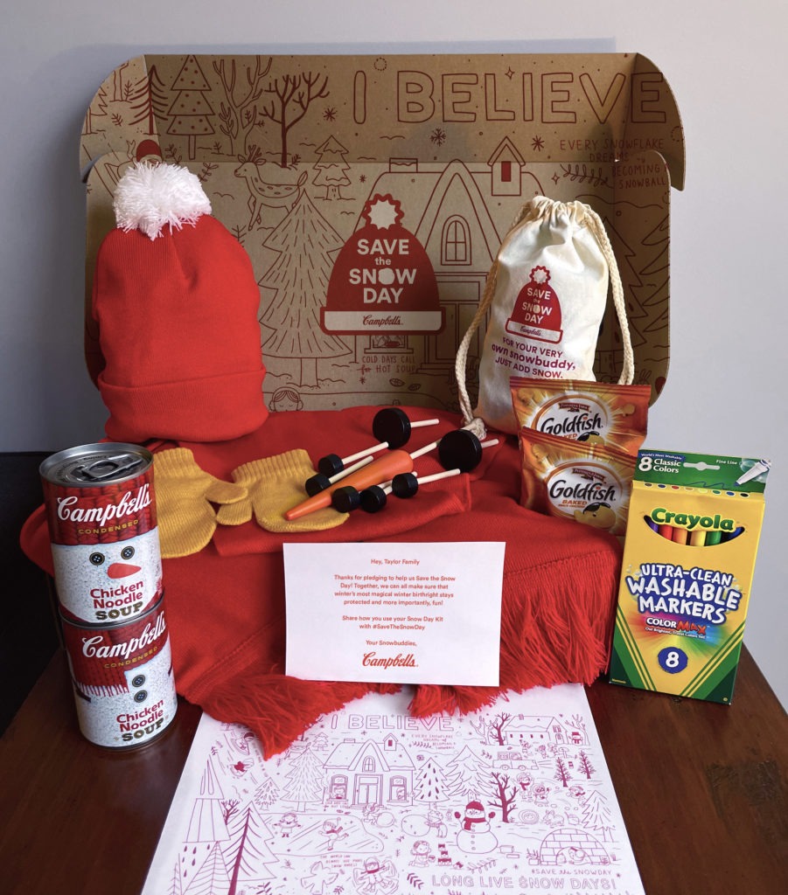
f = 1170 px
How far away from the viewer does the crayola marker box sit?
765 mm.
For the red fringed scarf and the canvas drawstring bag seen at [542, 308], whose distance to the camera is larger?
The canvas drawstring bag.
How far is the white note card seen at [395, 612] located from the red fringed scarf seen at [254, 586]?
99 mm.
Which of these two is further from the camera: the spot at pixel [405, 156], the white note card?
The spot at pixel [405, 156].
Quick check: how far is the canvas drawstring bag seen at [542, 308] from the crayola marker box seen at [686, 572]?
285 mm.
